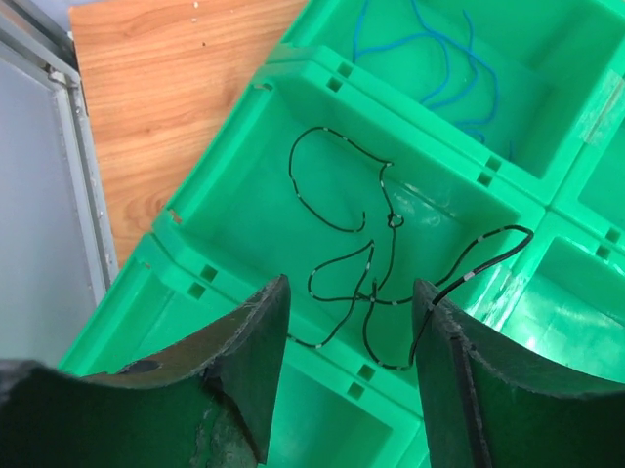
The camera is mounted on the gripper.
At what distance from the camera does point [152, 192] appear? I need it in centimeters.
About 29.3 cm
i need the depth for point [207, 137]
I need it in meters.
About 0.294 m
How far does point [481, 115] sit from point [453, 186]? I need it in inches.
About 3.6 in
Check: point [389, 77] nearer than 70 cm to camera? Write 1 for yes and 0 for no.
1
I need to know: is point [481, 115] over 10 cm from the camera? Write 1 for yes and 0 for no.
1
